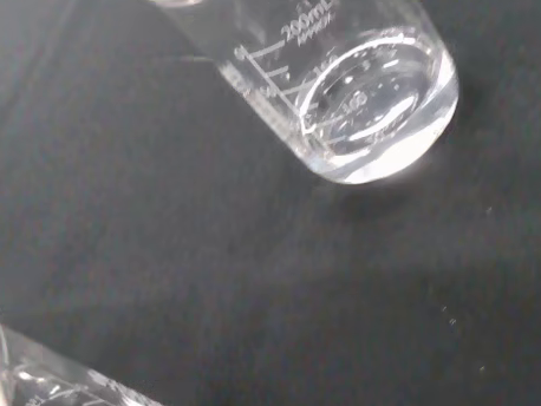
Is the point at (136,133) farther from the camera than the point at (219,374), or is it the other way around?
Checking the point at (136,133) against the point at (219,374), the farther from the camera turns out to be the point at (136,133).
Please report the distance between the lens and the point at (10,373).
From where the picture was taken, the point at (10,373) is about 14.7 cm away.
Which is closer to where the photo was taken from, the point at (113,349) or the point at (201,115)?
Comparing the point at (113,349) with the point at (201,115), the nearer to the camera is the point at (113,349).
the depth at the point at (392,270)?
The point at (392,270) has a depth from the camera of 22.4 cm.
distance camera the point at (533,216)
Relative to the camera, the point at (533,216) sits at a depth of 20.7 cm.
